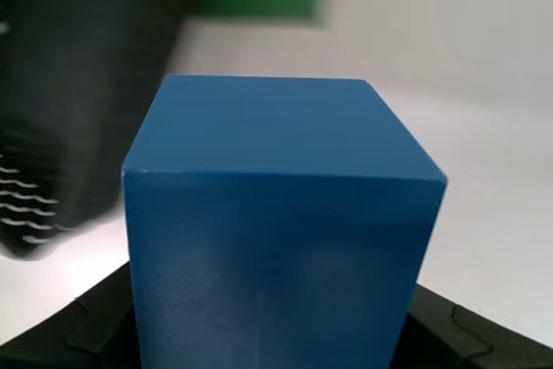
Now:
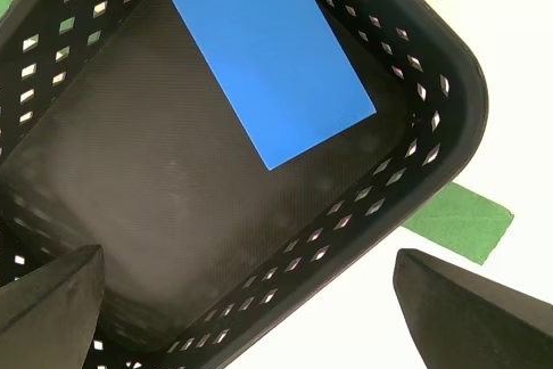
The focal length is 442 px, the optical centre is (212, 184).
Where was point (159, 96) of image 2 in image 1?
[66, 19]
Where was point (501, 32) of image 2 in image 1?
out of view
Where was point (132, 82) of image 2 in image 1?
[49, 18]
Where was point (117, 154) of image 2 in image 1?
[54, 72]
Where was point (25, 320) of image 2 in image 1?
on the gripper
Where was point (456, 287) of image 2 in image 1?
on the gripper
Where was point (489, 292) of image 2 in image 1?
on the gripper
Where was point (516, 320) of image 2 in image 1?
on the gripper
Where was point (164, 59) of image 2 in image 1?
out of view
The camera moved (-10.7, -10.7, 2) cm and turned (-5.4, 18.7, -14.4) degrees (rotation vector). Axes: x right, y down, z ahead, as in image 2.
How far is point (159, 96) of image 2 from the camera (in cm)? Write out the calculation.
Same point in image 1: (66, 19)
Lens distortion: small
With the camera's turn undone = (66, 19) rotated by (5.4, -18.7, 14.4) degrees = (-65, -124)
Parallax in x = -65 − 159 = -224 px
Pixels from centre = -65 − 212 = -277 px
Depth = (focal length × move right − pixels from centre × move ahead) ÷ parallax = (442 × (-10.7) − (-277) × 2) ÷ (-224) = (-4729.4 − (-554)) ÷ (-224) = -4175.4 ÷ (-224) = 18.6 cm
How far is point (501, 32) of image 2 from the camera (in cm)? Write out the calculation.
Same point in image 1: out of view, so can't triangulate
Estimated depth ≈ 16.6 cm
